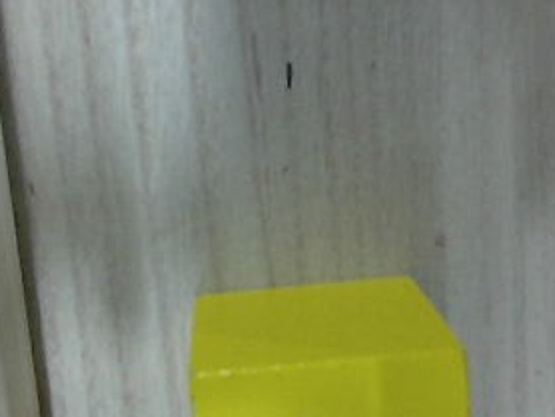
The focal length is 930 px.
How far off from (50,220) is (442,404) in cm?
9.7

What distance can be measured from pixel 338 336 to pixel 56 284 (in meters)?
0.071

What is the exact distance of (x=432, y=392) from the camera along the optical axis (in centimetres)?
17.8

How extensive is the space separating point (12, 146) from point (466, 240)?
0.106 meters

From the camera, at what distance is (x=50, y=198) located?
214 mm

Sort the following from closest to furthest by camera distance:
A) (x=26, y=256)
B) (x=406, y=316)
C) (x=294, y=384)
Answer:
(x=294, y=384) → (x=406, y=316) → (x=26, y=256)

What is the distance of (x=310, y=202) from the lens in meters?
0.218

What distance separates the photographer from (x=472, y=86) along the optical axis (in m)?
0.210

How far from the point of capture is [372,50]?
20.8cm

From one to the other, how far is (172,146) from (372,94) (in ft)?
0.154

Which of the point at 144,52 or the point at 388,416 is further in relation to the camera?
the point at 144,52

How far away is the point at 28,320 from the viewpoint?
0.219 metres

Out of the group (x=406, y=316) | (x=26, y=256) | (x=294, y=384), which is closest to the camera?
(x=294, y=384)

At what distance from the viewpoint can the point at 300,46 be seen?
0.208 meters

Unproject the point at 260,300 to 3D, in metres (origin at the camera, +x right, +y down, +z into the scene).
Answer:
(-0.004, 0.021, 0.212)

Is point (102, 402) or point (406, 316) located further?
point (102, 402)

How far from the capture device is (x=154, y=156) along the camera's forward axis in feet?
0.701

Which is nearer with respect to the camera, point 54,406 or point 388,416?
point 388,416

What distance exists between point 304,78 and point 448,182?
41 mm

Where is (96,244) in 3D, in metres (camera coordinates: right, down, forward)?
(-0.042, 0.008, 0.217)

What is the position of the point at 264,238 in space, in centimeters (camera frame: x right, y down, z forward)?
(-0.3, 0.7, 22.0)

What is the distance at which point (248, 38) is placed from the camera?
8.17 inches

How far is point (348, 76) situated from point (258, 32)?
0.074 ft
